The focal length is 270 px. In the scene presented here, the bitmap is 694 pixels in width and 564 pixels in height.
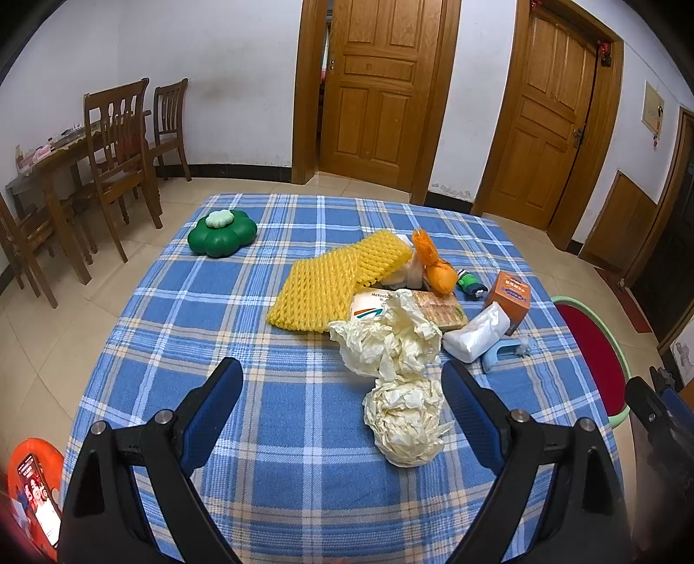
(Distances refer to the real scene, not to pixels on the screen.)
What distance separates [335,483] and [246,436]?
7.3cm

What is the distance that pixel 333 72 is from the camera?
1.52 metres

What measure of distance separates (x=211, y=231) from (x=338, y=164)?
1.93 meters

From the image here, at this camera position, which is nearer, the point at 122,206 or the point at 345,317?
the point at 345,317

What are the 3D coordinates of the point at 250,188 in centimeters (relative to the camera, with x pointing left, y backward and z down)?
(69.3, -179.2, -72.5)

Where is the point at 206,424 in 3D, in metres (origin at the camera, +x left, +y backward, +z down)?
(0.045, -0.070, 0.045)

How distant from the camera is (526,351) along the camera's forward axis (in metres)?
0.24

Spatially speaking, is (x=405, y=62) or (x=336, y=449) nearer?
(x=336, y=449)

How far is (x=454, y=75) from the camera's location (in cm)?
113.0

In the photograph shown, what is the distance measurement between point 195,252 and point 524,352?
0.41m

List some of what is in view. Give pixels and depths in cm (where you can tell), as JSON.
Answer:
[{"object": "yellow foam net", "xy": [334, 280]}, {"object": "blue plaid tablecloth", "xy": [243, 330], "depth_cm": 23.6}, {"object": "orange box", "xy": [510, 300], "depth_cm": 23.3}, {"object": "snack wrapper", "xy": [438, 308], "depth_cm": 23.2}, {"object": "small green bottle", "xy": [471, 284], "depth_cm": 28.9}, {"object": "orange bag", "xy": [436, 271], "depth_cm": 24.0}]

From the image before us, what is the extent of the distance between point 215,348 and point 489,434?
0.22 meters

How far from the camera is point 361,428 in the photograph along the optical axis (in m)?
0.18

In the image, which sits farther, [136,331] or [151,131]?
[151,131]

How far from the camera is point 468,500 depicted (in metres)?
0.13

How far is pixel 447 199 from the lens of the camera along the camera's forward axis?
1712 millimetres

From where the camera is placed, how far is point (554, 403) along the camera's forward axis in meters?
0.19

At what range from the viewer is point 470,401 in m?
0.08
